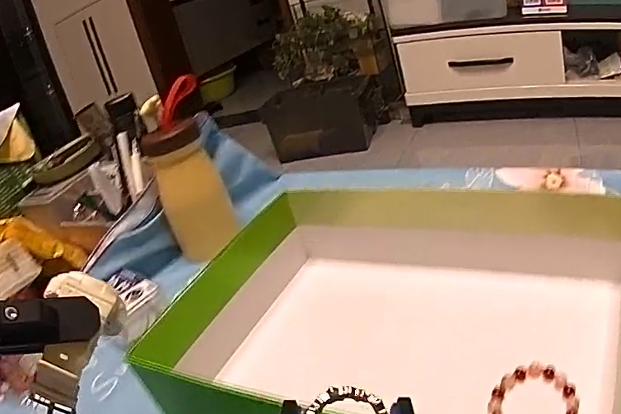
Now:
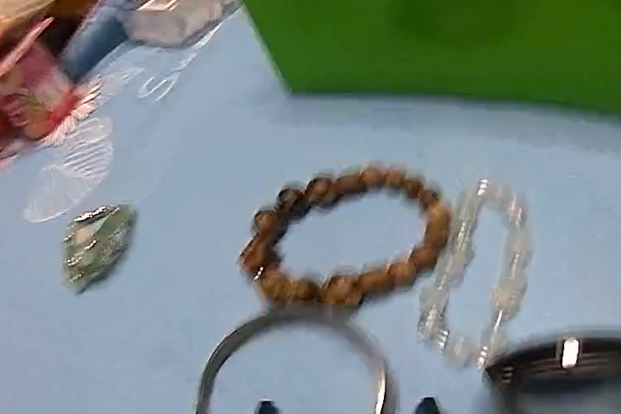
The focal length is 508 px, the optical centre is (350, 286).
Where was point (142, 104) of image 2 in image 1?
[90, 399]
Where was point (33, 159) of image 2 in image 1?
[15, 411]
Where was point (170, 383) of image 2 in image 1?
out of view
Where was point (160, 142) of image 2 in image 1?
out of view
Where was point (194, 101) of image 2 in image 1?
[123, 413]
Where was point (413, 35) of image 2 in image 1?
out of view
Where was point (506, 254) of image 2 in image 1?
out of view
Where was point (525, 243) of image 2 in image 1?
out of view
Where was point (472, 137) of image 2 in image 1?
out of view
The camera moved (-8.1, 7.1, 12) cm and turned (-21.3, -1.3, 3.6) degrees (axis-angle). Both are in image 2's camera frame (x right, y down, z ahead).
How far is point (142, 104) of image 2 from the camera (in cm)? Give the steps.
Same point in image 1: (90, 399)
Lens distortion: too large to triangulate
Depth by eye ≈ 26.7 cm
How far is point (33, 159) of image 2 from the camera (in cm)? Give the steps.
Same point in image 1: (15, 411)
Lens distortion: too large to triangulate
Depth by eye ≈ 28.5 cm
